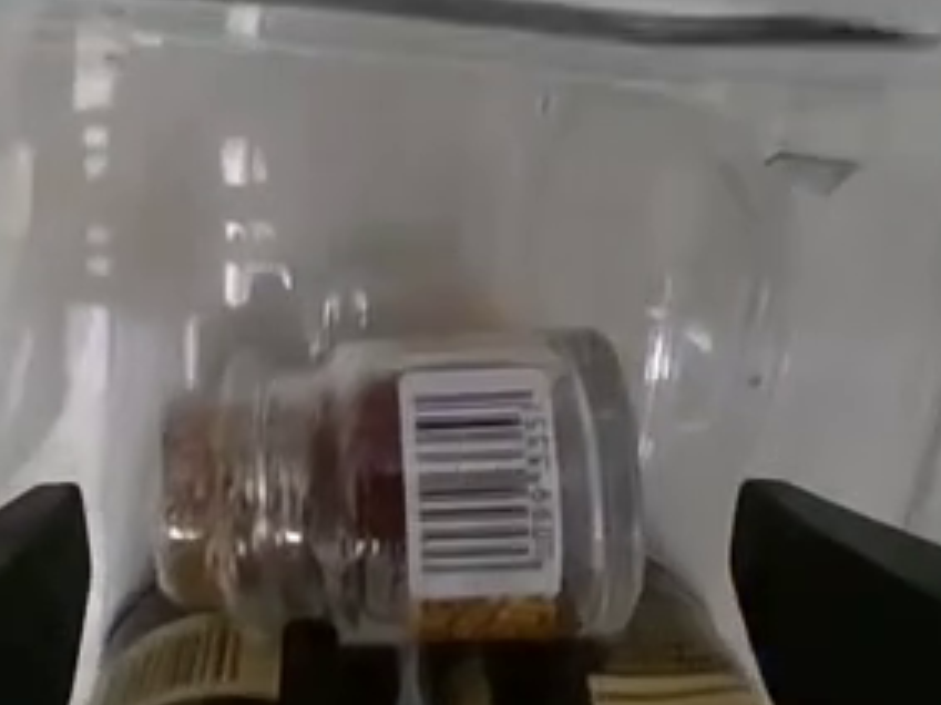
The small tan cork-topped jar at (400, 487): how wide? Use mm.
~40 mm

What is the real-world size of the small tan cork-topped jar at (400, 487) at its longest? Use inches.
~2.5 in

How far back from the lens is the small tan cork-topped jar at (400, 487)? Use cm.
~13.6 cm

